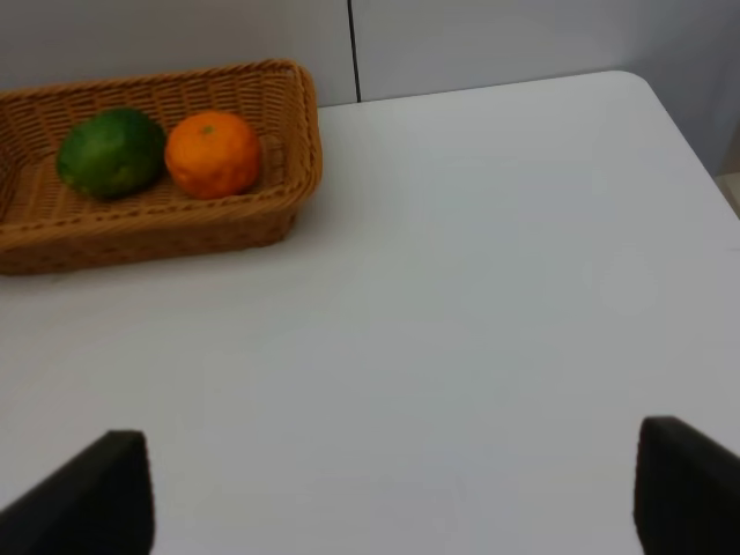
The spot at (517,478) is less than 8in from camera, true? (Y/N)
N
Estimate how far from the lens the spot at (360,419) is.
17.1in
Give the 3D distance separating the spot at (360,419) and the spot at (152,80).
14.8in
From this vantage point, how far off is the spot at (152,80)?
24.6in
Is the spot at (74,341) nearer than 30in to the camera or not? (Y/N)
Y
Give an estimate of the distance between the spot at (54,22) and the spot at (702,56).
23.7in
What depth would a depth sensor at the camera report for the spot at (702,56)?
27.0in
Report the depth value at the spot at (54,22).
23.9in
